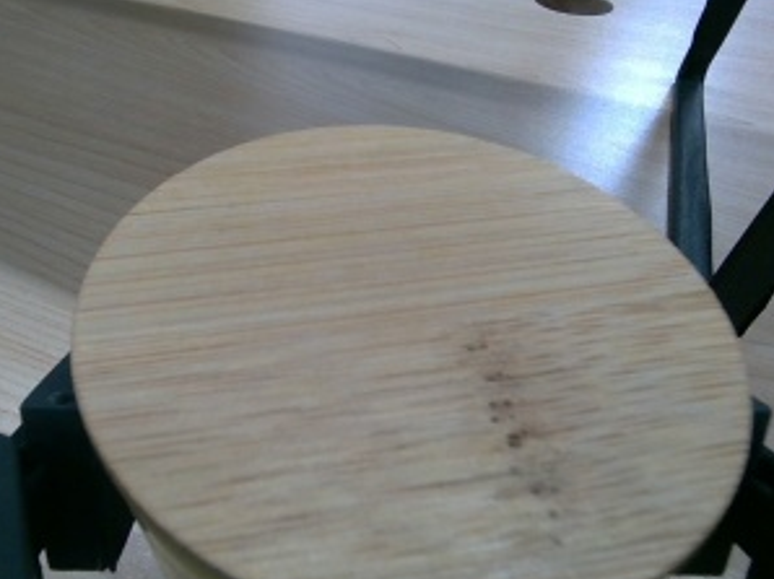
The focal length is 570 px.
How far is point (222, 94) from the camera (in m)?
0.27
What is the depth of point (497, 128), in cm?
25.2
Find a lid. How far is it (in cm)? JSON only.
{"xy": [411, 367], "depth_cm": 5.1}
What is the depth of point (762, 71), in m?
0.30
